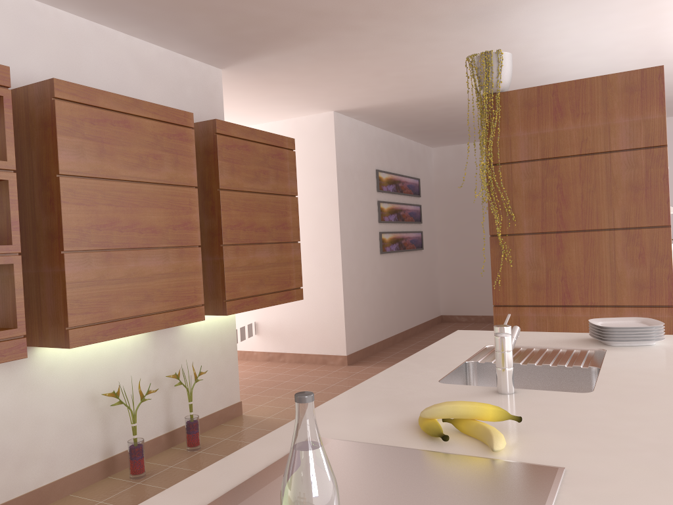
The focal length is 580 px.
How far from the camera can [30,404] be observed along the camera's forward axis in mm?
2805

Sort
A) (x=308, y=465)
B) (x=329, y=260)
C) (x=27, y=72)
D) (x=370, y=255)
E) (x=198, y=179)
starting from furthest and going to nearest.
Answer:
(x=370, y=255)
(x=329, y=260)
(x=198, y=179)
(x=27, y=72)
(x=308, y=465)

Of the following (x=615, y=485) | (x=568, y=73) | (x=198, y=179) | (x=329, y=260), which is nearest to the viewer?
(x=615, y=485)

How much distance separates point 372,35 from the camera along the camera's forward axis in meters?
3.66

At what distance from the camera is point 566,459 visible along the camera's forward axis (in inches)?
40.7

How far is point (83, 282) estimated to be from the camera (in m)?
2.66

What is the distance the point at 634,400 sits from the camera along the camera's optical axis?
53.8 inches

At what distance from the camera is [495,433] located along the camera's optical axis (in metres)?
1.10

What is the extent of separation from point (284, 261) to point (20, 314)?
1.99 m

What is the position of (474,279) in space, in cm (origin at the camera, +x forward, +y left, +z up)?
(813, -192, -38)

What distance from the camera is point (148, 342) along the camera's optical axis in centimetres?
348

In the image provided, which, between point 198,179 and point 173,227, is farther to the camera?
point 198,179

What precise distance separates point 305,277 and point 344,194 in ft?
3.04

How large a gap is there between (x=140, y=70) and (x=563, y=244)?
2.65 metres

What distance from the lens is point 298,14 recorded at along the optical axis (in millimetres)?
3264

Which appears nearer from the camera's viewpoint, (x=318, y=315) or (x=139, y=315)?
(x=139, y=315)

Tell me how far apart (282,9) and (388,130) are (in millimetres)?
3763

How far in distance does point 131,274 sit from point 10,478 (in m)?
1.08

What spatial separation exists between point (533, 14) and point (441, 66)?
1.03 m

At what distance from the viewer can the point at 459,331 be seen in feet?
8.24

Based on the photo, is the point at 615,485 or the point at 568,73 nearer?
the point at 615,485

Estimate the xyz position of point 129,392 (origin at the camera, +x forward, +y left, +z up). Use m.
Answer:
(3.34, 1.19, -0.80)

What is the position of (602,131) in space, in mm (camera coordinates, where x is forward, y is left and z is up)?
(3028, -1381, 627)
